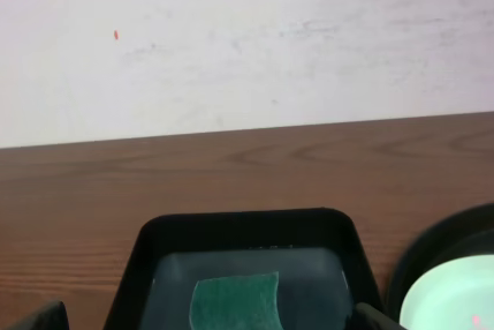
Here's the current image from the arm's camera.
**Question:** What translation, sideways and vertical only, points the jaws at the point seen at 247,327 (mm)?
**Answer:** right by 27 and down by 122

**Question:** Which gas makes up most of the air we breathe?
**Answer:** Nitrogen

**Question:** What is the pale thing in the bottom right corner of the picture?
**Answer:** A pale green round dish

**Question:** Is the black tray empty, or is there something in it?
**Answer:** It isn't empty; a dark green item is lying in it.

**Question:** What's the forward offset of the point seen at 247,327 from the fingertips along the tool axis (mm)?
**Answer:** 115

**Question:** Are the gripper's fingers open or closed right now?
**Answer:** The gripper is open, with its dark tips wide apart.

